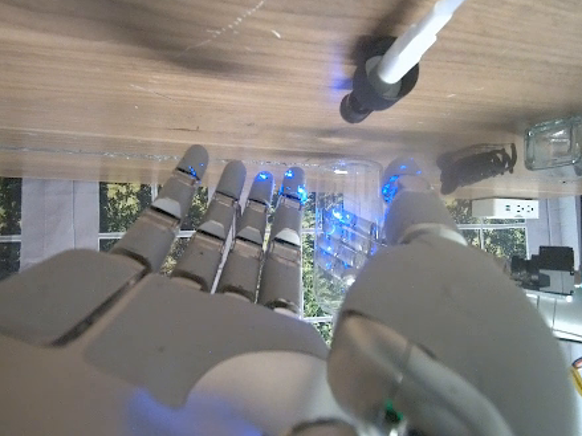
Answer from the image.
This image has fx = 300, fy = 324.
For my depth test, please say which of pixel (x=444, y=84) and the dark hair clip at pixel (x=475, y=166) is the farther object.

the dark hair clip at pixel (x=475, y=166)

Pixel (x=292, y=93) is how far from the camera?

8.8 inches

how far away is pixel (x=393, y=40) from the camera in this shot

6.4 inches

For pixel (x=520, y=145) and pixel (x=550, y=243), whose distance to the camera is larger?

pixel (x=550, y=243)

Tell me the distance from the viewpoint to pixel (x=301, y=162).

16.7 inches

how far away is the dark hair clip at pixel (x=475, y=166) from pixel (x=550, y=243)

26.9 inches

